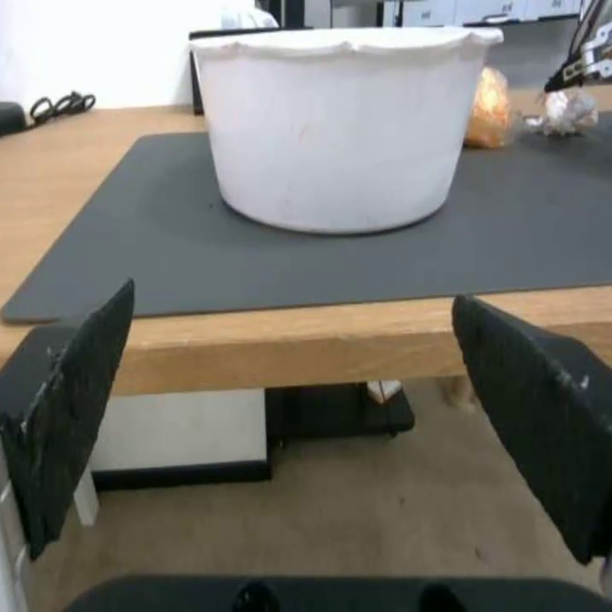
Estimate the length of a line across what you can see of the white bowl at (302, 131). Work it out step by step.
True size: about 18.7 cm
Endpoints: (209, 134), (465, 127)
Size in the image = sqrt((465 - 209)^2 + (134 - 127)^2) = 256 px
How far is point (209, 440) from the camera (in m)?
1.12
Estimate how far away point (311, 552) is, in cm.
101.1
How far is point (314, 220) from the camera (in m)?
0.30
